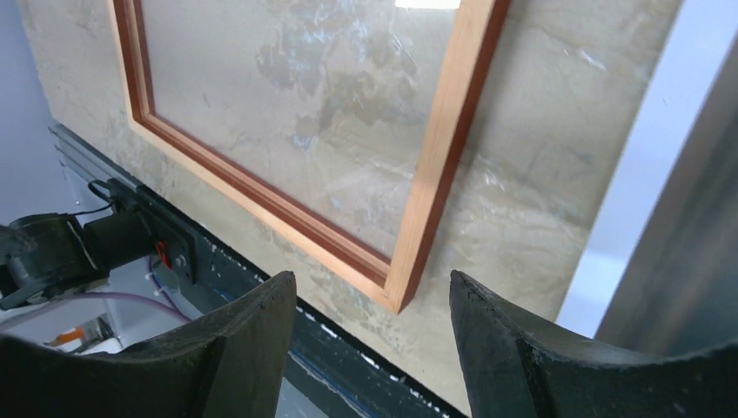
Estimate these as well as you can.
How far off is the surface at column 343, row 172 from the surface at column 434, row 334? 121 millimeters
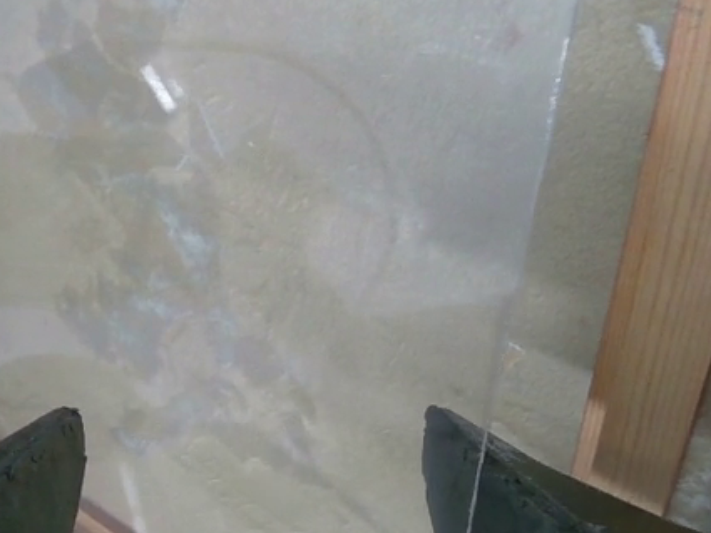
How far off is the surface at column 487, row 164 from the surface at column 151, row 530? 215 millimeters
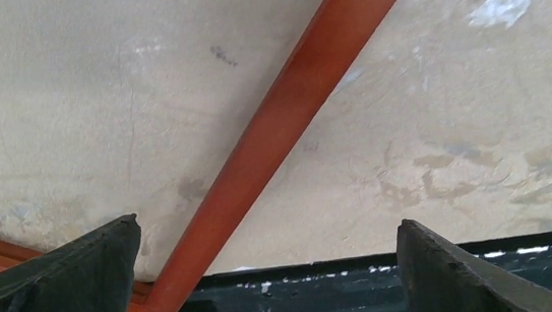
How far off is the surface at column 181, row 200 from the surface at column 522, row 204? 182 millimeters
